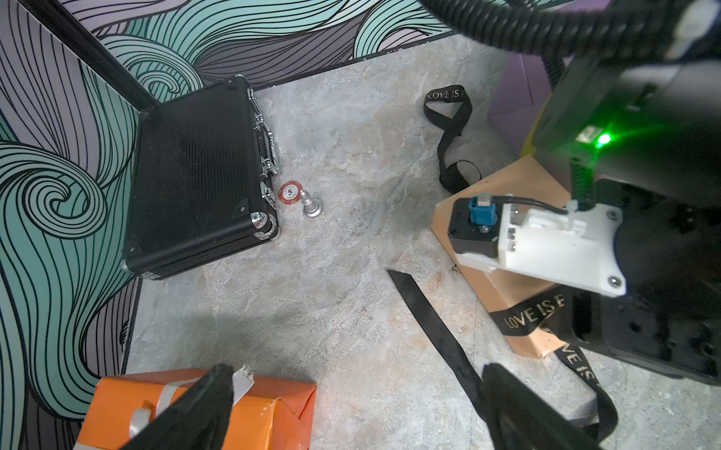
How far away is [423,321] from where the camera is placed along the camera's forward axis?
0.998 ft

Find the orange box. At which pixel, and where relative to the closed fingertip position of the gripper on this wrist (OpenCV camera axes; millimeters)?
(273, 413), offset (-66, 88, 108)

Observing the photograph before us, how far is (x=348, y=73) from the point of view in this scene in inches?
19.47

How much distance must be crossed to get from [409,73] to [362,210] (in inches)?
10.78

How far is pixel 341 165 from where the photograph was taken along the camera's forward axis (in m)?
0.41

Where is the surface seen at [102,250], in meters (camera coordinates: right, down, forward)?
(-0.402, 0.030, 0.400)

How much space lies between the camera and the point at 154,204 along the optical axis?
0.38 metres

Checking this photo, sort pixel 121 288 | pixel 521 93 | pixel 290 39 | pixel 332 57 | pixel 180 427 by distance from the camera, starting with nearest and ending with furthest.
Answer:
pixel 180 427, pixel 521 93, pixel 121 288, pixel 290 39, pixel 332 57

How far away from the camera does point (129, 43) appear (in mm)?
459

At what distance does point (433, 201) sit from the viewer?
36.0 cm

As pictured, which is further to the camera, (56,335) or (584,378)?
(56,335)

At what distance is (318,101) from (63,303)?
1.570 feet

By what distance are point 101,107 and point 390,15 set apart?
0.55 metres

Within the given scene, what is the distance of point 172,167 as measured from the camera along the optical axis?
0.41 meters

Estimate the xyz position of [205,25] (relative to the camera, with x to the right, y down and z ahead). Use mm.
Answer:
(-269, -346, 454)

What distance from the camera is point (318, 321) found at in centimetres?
32.6

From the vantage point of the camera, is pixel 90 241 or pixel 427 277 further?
pixel 90 241

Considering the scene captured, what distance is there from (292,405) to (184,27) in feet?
1.95
